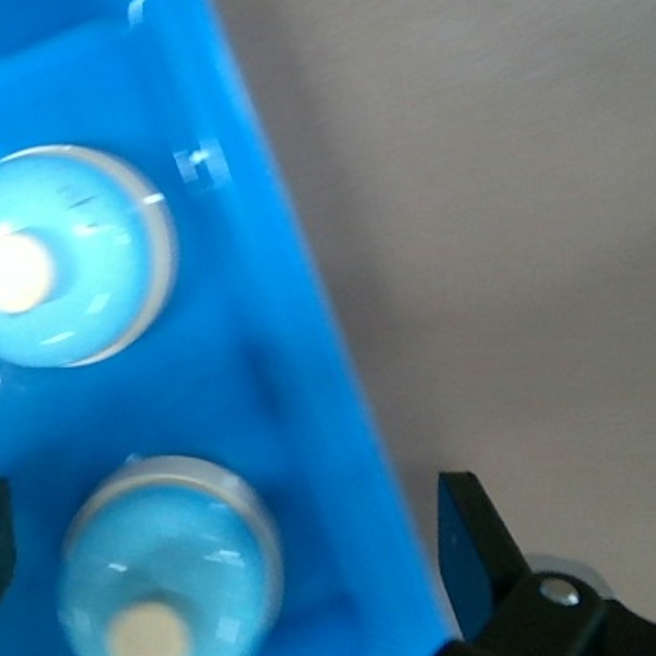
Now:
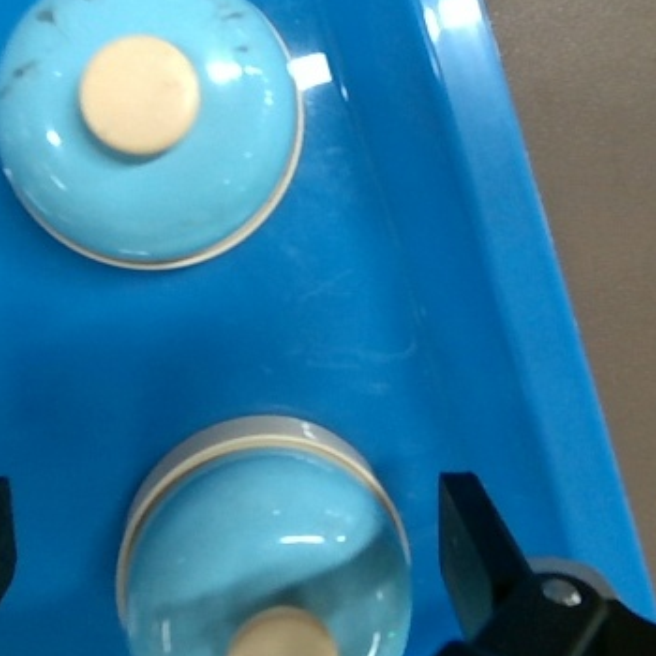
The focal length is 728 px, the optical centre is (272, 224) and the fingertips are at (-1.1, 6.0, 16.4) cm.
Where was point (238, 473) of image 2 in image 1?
[132, 504]
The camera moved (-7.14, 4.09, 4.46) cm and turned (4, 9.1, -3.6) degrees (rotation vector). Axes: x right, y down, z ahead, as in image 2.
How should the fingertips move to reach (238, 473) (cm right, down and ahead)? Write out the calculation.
In image 1: (132, 504)
Lens distortion: small
Corrected for the turn = (132, 504) rotated by (-4, -9.1, 3.6) degrees = (-20, 565)
Shift in x = -20 - 238 = -258 px
Pixels from centre = -20 - 272 = -292 px
Depth = (focal length * move right - pixels from centre * move ahead) / shift = (728 * (-7.14) - (-292) * 4.46) / (-258) = (-5197.92 - (-1302.32)) / (-258) = -3895.6 / (-258) = 15.1 cm
Right of the camera = (x - centre x) * depth / focal length = (238 - 272) * 15.1 / 728 = -0.7 cm
Down from the camera = (y - centre y) * depth / focal length = (473 - 224) * 15.1 / 728 = 5.2 cm
Offset = (right, down, depth) - fingertips = (-0.7, 5.2, 15.1) - (-1.1, 6.0, 16.4) = (0.4, -0.8, -1.3) cm
Would closing now pinch that exact spot? yes
